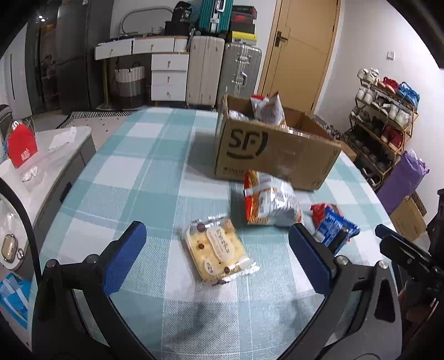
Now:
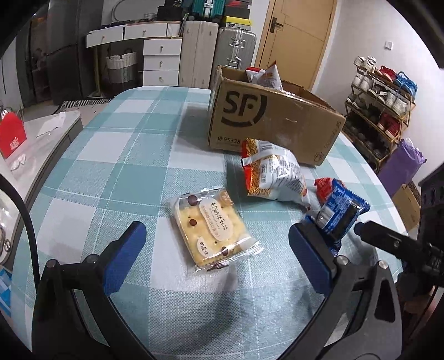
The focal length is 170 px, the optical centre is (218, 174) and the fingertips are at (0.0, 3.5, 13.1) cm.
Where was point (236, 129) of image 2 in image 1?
[240, 161]
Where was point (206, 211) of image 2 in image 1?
[212, 236]
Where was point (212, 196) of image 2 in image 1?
[217, 223]
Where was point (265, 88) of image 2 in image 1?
[266, 125]
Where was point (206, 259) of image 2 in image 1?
[212, 276]
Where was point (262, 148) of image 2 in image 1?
[261, 180]
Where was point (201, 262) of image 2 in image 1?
[207, 279]
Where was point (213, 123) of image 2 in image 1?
[219, 155]
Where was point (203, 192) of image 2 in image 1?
[210, 219]
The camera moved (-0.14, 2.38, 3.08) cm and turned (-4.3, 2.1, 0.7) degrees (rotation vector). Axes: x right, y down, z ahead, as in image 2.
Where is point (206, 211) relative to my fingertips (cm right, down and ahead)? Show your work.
Same point in image 1: (212, 236)
Lens distortion: too large to triangulate
Estimated depth: about 17.2 cm
Right of the camera = (x - centre x) * depth / focal length = (206 - 218) * 17.2 / 170 = -1.2 cm
Down from the camera = (y - centre y) * depth / focal length = (211 - 174) * 17.2 / 170 = 3.7 cm
From the fingertips = (right, down, depth) - fingertips = (-1.2, 3.7, 17.2) - (0.0, 3.5, 13.1) = (-1.2, 0.2, 4.1) cm
Between the fingers? no
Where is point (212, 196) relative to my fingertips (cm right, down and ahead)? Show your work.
Same point in image 1: (217, 223)
Lens distortion: too large to triangulate
Estimated depth: about 18.6 cm
Right of the camera = (x - centre x) * depth / focal length = (212 - 218) * 18.6 / 170 = -0.7 cm
Down from the camera = (y - centre y) * depth / focal length = (196 - 174) * 18.6 / 170 = 2.4 cm
From the fingertips = (right, down, depth) - fingertips = (-0.7, 2.4, 18.6) - (0.0, 3.5, 13.1) = (-0.7, -1.1, 5.5) cm
Between the fingers? no
